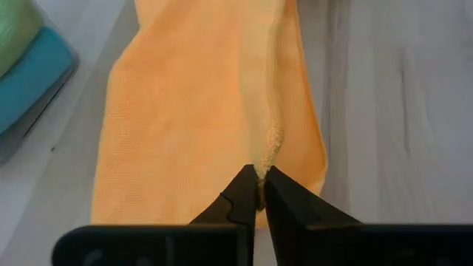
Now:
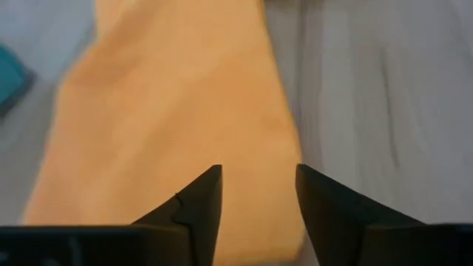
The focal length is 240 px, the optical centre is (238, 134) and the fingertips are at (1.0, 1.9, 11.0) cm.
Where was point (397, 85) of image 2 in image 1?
[413, 85]
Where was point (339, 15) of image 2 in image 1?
[364, 17]
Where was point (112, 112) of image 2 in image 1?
[158, 99]
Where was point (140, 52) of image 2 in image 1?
[179, 40]
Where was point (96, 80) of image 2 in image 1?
[139, 67]
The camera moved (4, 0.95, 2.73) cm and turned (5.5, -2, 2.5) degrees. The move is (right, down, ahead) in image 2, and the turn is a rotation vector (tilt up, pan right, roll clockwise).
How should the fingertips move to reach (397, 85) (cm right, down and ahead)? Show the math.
In image 1: (413, 85)
Lens distortion: small
Without the rotation = (413, 85) rotated by (-5.5, 2, -2.5) degrees = (421, 100)
Shift in x = 421 − 397 = 24 px
Pixels from centre = 421 − 238 = 183 px
Depth = (focal length × move right − pixels from centre × move ahead) ÷ shift = (240 × 4 − 183 × 2.73) ÷ 24 = (960 − 499.59) ÷ 24 = 460.41 ÷ 24 = 19.2 cm
Right of the camera ≈ 12.9 cm
Down from the camera ≈ -4.0 cm
From the fingertips = (right, down, depth) − fingertips = (12.9, -4.0, 19.2) − (1.0, 1.9, 11.0) = (11.9, -5.9, 8.2) cm
Between the fingers? no
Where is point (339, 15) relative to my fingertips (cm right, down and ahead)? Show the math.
In image 1: (364, 17)
Lens distortion: small
Without the rotation = (364, 17) rotated by (-5.5, 2, -2.5) degrees = (365, 37)
Shift in x = 365 − 339 = 26 px
Pixels from centre = 365 − 238 = 127 px
Depth = (focal length × move right − pixels from centre × move ahead) ÷ shift = (240 × 4 − 127 × 2.73) ÷ 26 = (960 − 346.71) ÷ 26 = 613.29 ÷ 26 = 23.6 cm
Right of the camera ≈ 10.1 cm
Down from the camera ≈ -11.8 cm
From the fingertips = (right, down, depth) − fingertips = (10.1, -11.8, 23.6) − (1.0, 1.9, 11.0) = (9.1, -13.7, 12.6) cm
Between the fingers? no
